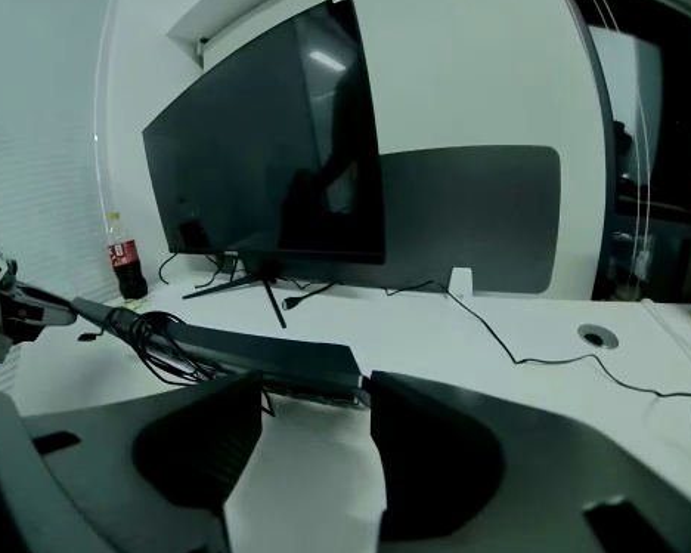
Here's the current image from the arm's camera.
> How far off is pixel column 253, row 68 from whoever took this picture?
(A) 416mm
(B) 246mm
B
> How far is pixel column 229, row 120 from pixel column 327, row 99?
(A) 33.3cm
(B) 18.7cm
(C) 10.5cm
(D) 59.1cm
B
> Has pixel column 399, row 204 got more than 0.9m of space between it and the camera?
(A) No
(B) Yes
A
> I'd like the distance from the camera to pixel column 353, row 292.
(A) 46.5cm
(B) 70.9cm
A
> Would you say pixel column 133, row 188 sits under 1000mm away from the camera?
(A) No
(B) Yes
B
